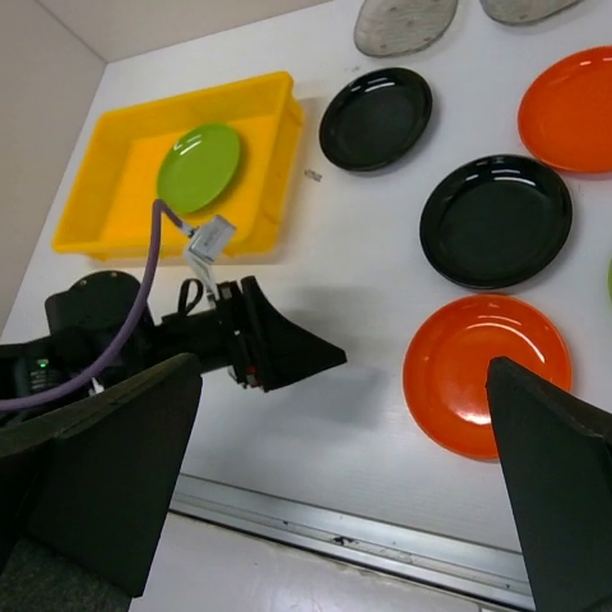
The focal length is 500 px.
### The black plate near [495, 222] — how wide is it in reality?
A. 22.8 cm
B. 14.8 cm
B

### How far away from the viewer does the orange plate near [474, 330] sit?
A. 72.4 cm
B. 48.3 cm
B

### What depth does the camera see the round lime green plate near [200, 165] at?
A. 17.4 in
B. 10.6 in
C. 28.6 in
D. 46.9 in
C

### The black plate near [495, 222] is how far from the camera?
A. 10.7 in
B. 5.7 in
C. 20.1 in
C

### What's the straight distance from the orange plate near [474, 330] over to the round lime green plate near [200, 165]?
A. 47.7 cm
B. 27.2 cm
A

